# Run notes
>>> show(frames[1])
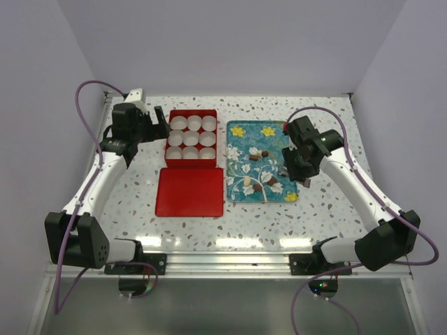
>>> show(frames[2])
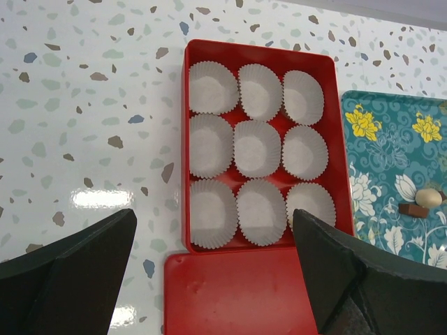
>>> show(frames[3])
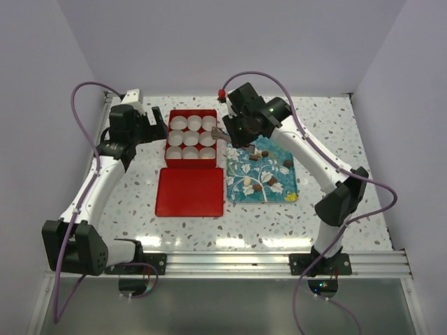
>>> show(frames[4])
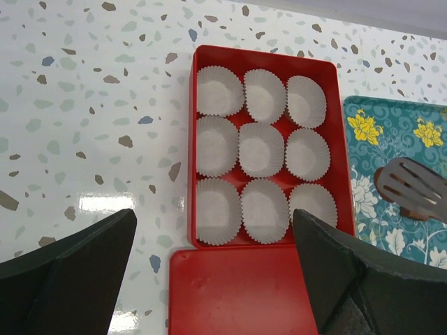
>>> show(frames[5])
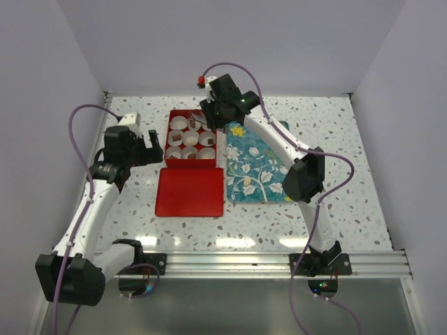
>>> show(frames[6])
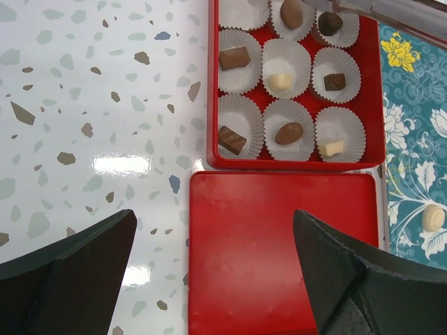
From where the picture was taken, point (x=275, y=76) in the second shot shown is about 37.5 cm away.
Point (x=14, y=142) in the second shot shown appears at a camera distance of 30.9 cm.
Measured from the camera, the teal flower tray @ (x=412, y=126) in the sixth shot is 39.1 cm away.
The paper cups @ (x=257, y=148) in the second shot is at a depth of 37.4 cm.
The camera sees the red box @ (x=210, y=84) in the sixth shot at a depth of 31.2 cm.
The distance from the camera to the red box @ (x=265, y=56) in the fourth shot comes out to 36.3 cm.
